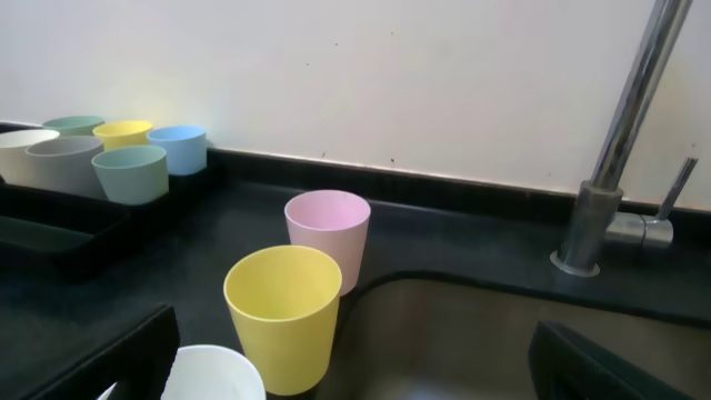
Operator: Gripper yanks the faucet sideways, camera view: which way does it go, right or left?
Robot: left
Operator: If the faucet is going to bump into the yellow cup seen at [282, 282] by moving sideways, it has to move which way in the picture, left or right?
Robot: left
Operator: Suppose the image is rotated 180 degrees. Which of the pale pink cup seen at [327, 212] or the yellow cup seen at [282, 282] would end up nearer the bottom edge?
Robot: the pale pink cup
